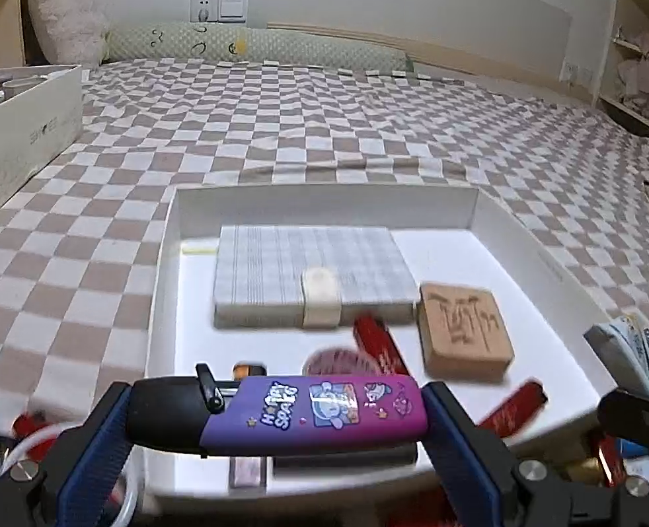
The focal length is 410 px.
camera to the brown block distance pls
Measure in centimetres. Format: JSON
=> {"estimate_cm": 26.5}
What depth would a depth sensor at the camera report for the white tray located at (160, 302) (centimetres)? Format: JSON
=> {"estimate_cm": 22.9}
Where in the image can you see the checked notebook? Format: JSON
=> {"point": [312, 273]}
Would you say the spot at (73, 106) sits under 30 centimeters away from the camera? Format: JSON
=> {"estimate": false}
